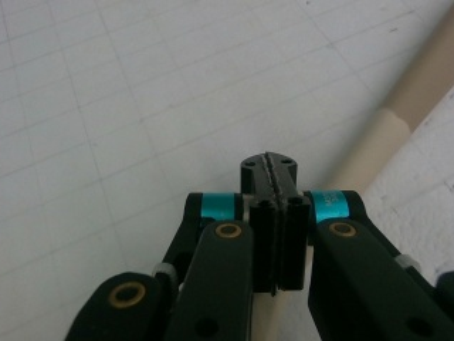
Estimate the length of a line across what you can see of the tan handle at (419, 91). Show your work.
True size ≈ 1.9 cm
Edges: (400, 77), (436, 105)
Apparent size = √((436 − 400)² + (105 − 77)²) = 46 px
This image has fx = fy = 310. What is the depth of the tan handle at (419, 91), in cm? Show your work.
Distance = focal length × true size / apparent size = 310 × 1.9 / 46 = 12.8 cm
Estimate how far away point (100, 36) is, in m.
0.15
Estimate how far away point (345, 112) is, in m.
0.13
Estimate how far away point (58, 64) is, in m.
0.15
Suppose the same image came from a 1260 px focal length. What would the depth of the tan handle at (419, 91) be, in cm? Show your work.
Distance = focal length × true size / apparent size = 1260 × 1.9 / 46 = 52.0 cm
